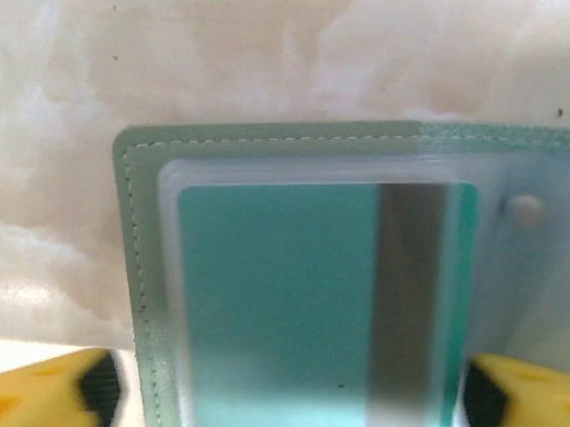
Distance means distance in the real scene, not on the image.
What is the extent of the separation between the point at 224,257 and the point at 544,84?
0.230 feet

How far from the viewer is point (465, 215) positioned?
0.08 metres

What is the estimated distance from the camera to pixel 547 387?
2.88 inches

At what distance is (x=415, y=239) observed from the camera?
8.0 centimetres

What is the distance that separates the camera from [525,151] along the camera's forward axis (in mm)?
85

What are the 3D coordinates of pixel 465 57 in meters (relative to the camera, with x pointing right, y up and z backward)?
(0.034, 0.030, -0.082)

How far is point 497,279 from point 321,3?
6.7 cm

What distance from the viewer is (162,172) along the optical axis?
8.6 centimetres

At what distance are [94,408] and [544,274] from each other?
9.7 centimetres

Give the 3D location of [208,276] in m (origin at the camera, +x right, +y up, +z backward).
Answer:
(-0.015, -0.012, -0.083)

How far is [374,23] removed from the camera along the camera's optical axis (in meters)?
0.08

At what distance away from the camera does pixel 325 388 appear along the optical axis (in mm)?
89

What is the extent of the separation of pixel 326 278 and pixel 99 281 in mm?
53

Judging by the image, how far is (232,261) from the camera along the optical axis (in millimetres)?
82

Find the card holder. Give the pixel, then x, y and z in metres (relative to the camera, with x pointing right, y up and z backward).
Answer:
[272,147], at (-0.002, 0.013, -0.086)
